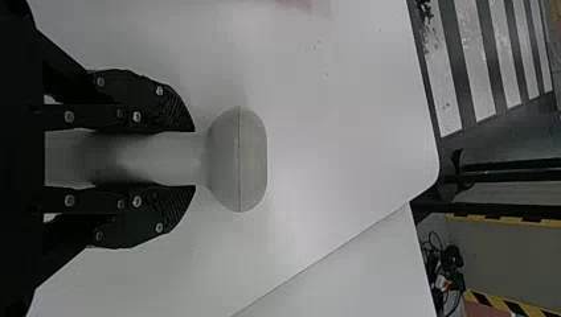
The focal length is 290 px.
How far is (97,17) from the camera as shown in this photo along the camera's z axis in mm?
183

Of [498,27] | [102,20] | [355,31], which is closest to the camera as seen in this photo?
[102,20]

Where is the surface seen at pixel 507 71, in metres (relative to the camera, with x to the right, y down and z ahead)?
(2.491, -0.959, 3.191)

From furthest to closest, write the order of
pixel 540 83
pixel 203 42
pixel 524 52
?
pixel 540 83, pixel 524 52, pixel 203 42

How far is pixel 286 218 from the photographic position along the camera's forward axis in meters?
0.262

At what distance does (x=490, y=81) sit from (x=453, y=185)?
4.941 ft

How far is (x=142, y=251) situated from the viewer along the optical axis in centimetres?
18.9

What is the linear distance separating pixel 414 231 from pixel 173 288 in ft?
1.302

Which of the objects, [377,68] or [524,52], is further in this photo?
[524,52]

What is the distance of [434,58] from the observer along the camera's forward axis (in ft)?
7.013

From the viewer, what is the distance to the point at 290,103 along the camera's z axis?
0.907 ft

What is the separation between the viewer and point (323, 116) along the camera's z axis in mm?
302

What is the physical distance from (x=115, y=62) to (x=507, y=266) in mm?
2344

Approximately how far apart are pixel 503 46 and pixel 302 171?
3.976 m

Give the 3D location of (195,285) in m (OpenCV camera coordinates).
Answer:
(-0.065, 0.094, 0.208)

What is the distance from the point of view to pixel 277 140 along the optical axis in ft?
0.863

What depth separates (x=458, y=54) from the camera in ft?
7.926

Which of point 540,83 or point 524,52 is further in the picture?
point 540,83

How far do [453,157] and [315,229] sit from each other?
7.508 ft

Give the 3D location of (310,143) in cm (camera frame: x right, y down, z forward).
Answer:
(2.5, -1.4, 28.7)

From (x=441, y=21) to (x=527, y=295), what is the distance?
2.008m

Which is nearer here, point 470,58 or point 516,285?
point 516,285

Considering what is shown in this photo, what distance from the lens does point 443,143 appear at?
2120mm
